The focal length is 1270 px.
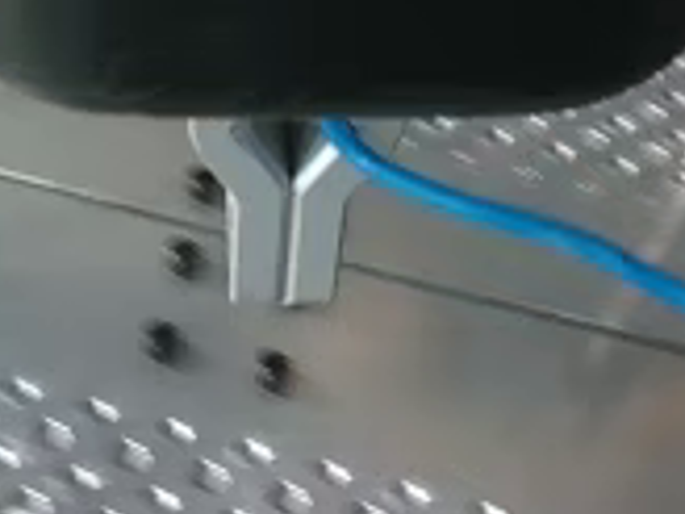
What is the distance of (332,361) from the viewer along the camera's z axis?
1.131ft

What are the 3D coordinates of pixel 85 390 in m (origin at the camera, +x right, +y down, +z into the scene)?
(-0.065, 0.034, 0.320)

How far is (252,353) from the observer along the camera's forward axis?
0.339 meters

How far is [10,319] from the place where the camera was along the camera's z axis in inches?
12.93

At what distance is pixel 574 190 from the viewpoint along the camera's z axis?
1.351 feet

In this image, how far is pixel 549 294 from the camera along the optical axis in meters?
0.380

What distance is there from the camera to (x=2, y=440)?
305 millimetres

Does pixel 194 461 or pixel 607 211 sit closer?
pixel 194 461

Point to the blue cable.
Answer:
(641, 286)

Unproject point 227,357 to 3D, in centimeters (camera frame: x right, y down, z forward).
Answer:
(-3.0, 2.7, 33.7)

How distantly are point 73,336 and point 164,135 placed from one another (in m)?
0.082

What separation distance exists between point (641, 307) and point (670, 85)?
0.106 m

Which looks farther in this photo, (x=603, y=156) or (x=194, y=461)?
(x=603, y=156)

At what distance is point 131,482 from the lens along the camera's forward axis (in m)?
0.306

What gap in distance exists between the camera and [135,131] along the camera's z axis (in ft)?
1.258

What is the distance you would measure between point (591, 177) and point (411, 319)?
0.093m

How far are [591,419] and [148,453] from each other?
0.121m
